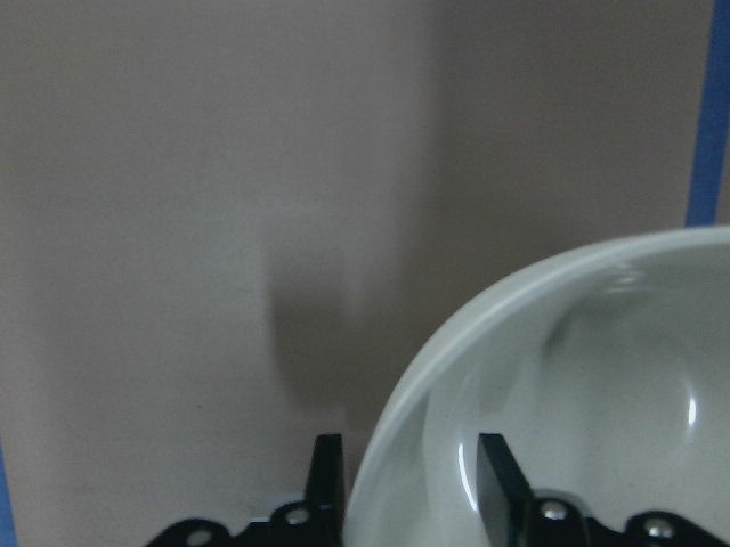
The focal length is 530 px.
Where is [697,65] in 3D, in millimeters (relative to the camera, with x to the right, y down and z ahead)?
(105, -67, 168)

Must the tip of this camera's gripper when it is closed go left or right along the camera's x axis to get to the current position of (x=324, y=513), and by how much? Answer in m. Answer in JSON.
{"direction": "left", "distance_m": 0.022}

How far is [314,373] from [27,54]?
13.2cm

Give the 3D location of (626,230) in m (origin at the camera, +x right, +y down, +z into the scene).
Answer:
(0.087, -0.015, 0.179)

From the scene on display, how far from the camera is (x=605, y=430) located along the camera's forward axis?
17.4 cm

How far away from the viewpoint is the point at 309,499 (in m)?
0.120

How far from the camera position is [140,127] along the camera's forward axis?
16.5cm

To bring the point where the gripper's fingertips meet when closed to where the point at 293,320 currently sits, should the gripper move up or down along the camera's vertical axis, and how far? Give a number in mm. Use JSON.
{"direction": "up", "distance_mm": 42}

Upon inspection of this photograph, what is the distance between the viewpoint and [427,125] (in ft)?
0.549

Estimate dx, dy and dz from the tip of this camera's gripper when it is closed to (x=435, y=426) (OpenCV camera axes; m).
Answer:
(0.008, -0.011, 0.001)

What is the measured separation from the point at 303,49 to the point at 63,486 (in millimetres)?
169

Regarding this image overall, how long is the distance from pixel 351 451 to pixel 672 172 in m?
0.145

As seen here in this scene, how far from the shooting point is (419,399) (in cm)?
15.7

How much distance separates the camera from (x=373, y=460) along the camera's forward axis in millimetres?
152

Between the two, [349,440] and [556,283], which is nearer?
[556,283]

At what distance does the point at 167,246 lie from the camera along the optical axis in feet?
0.562

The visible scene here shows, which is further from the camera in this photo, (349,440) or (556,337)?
(349,440)

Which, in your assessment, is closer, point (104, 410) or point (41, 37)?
point (41, 37)

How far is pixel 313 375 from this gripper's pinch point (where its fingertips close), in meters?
0.044

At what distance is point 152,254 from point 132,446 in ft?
0.221

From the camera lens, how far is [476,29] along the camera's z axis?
6.38 inches

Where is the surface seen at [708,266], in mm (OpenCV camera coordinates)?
(100, -3, 154)

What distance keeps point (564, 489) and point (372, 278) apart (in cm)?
9.5

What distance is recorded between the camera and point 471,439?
16.8 centimetres

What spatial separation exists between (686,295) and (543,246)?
44 millimetres
